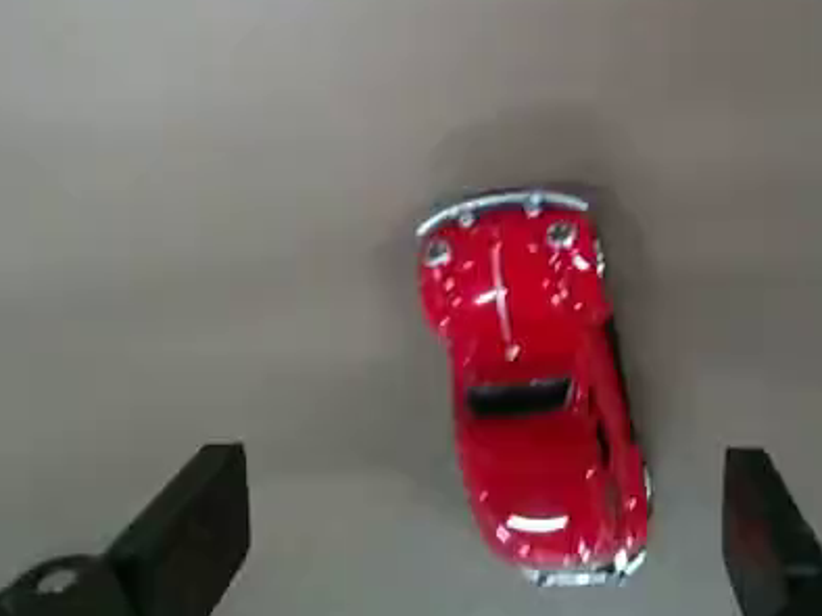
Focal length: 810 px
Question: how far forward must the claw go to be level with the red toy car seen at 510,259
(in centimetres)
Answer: Close to 4.1 cm.

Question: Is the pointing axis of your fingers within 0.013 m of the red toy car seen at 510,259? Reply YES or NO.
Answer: NO

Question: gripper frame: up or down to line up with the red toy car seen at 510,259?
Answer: Move the gripper up.

